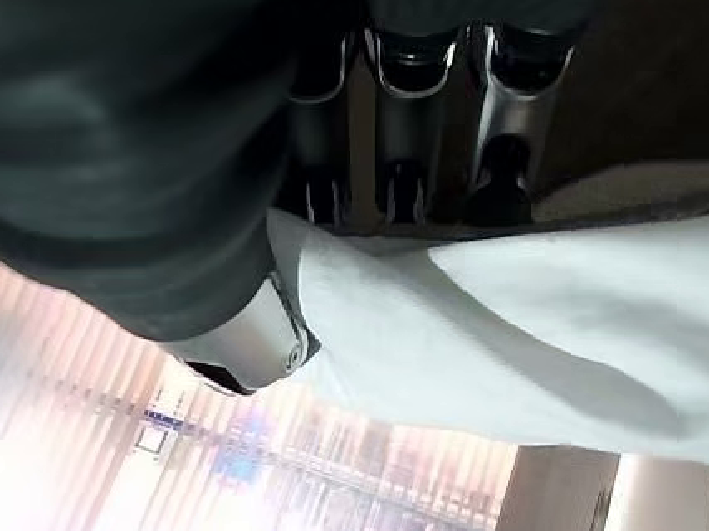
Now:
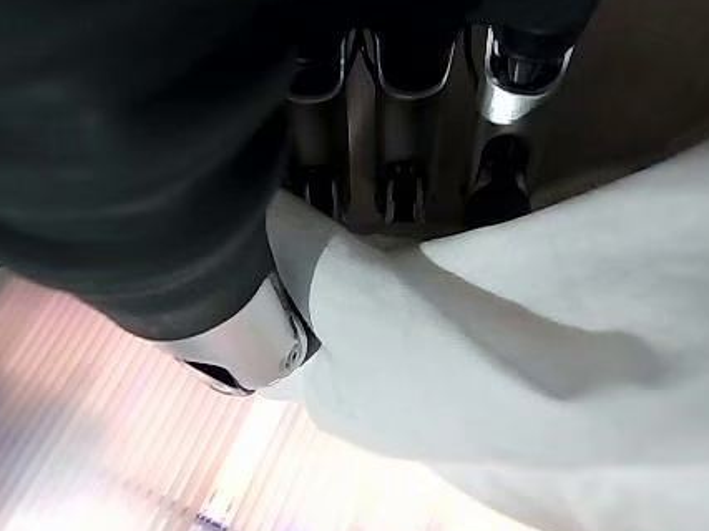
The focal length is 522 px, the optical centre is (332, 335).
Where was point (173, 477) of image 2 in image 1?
[114, 372]
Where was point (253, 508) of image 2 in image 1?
[207, 401]
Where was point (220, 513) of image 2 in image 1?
[170, 408]
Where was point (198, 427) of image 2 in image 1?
hidden
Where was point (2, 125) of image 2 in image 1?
on the gripper
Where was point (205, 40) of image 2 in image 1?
on the gripper
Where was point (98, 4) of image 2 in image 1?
on the gripper
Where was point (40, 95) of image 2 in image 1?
on the gripper
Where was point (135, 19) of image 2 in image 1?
on the gripper
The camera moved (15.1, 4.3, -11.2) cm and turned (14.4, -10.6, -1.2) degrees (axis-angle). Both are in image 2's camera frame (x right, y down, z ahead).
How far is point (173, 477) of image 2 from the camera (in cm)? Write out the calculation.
Same point in image 1: (114, 372)
Lens distortion: small
With the camera's turn undone = (114, 372) rotated by (-14.4, 10.6, 1.2) degrees = (211, 500)
Shift in x = 211 - 173 = 38 px
Pixels from centre = 211 - 332 = -121 px
Depth = (focal length × move right - pixels from centre × move ahead) / shift = (522 × 15.1 - (-121) × (-11.2)) / 38 = (7882.2 - 1355.2) / 38 = 6527 / 38 = 171.8 cm
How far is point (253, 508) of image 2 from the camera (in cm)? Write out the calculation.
Same point in image 1: (207, 401)
Lens distortion: small
With the camera's turn undone = (207, 401) rotated by (-14.4, 10.6, 1.2) degrees = (299, 536)
Shift in x = 299 - 253 = 46 px
Pixels from centre = 299 - 332 = -33 px
Depth = (focal length × move right - pixels from centre × move ahead) / shift = (522 × 15.1 - (-33) × (-11.2)) / 46 = (7882.2 - 369.6) / 46 = 7512.6 / 46 = 163.3 cm
